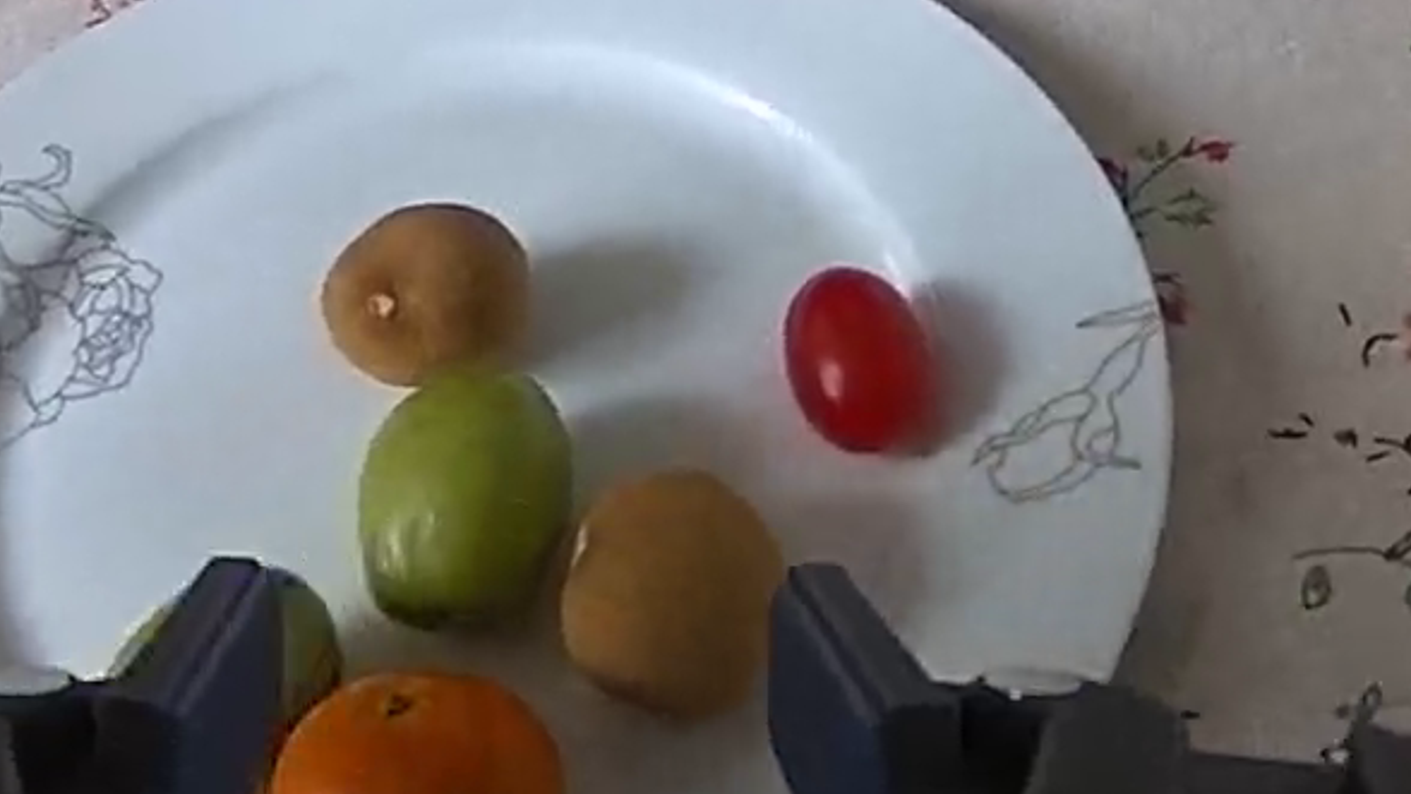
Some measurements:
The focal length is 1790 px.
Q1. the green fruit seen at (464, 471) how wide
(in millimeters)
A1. 27mm

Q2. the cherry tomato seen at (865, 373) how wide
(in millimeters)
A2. 20mm

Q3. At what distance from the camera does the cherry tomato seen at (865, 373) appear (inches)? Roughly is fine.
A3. 9in

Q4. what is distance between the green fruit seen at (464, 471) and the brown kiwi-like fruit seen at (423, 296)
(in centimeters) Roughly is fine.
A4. 3cm

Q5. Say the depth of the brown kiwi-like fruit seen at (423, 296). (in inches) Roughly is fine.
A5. 10in

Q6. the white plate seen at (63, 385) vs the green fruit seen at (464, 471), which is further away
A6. the white plate

